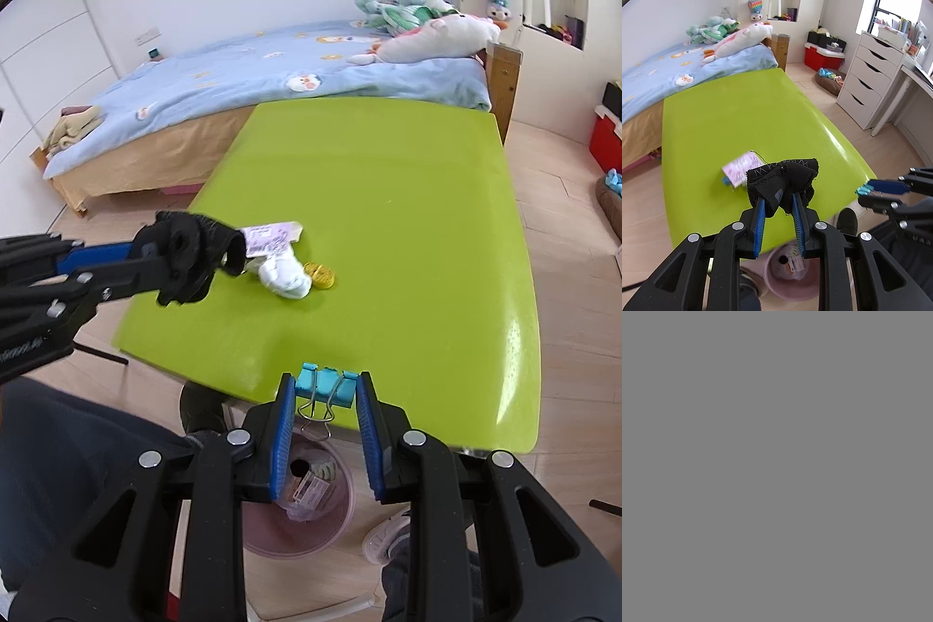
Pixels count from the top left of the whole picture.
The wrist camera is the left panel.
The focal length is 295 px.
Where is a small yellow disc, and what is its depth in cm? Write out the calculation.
Location: (320, 276)
Edge pixels: (315, 263), (327, 289)
Size in the image = √((327 − 315)² + (289 − 263)²) = 29 px
Physical size ≈ 2.7 cm
Distance = focal length × physical size ÷ size in the image = 295 × 2.7 ÷ 29 = 27.5 cm
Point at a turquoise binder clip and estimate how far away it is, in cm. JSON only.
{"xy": [324, 385], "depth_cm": 12.0}
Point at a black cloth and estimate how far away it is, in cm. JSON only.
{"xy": [190, 249], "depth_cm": 13.1}
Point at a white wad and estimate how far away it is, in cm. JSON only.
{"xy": [286, 278], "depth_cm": 24.1}
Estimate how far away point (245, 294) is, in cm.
29.0
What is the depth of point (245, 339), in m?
0.265
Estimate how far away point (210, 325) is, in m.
0.279
